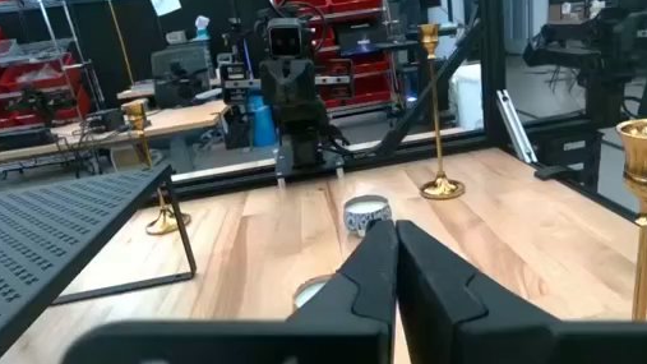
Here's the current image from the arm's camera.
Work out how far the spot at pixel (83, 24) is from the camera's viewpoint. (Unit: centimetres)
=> 478.1
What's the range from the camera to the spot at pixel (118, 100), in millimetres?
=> 4841
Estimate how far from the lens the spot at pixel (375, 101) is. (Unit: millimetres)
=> 4761
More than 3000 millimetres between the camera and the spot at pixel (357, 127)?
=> Yes
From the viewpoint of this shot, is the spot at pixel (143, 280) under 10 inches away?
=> No
